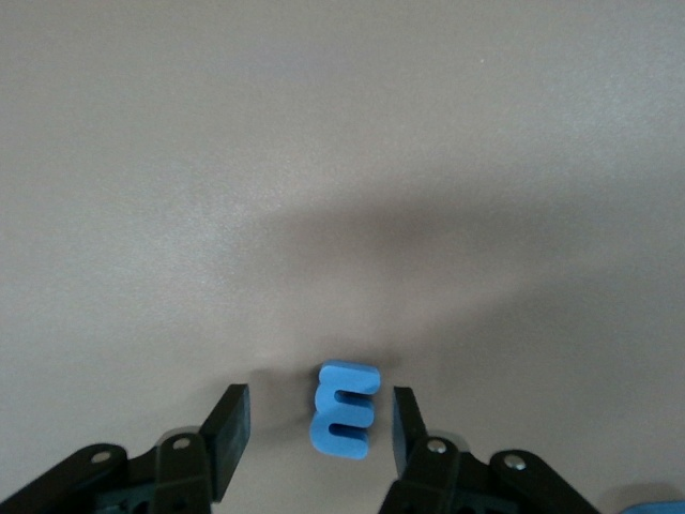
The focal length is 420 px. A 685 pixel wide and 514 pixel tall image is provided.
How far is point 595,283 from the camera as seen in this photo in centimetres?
16.5

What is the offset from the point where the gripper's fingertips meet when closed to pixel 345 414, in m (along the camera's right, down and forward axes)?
(0.010, -0.001, 0.001)

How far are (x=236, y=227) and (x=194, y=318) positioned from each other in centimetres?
4.2

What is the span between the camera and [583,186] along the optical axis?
16.2cm

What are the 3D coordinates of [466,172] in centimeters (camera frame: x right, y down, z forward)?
(4.7, -3.5, 16.3)

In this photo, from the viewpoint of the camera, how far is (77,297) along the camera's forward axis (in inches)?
6.74

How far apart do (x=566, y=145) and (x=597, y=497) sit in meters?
0.15

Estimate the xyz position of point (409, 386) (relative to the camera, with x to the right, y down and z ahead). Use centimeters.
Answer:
(2.6, 5.1, 17.1)

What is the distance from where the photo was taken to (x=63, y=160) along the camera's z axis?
0.547ft

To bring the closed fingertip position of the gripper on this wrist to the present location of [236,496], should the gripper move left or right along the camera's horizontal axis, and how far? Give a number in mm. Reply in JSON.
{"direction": "left", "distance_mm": 37}

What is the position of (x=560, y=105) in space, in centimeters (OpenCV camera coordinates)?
(8.3, -6.1, 16.0)

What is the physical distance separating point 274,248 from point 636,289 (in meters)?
0.15

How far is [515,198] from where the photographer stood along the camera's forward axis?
0.16 meters

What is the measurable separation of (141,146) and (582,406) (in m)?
0.21

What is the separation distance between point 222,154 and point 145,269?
0.06 metres

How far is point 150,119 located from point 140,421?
12.5 centimetres

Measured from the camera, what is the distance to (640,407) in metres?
0.17

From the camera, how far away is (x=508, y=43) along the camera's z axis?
159 millimetres

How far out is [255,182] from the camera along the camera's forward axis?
0.17 metres

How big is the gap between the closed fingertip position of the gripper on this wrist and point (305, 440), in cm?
1.8

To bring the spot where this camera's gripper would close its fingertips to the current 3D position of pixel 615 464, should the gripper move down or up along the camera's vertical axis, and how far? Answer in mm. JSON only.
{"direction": "down", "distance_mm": 22}

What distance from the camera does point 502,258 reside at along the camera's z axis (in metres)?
0.17
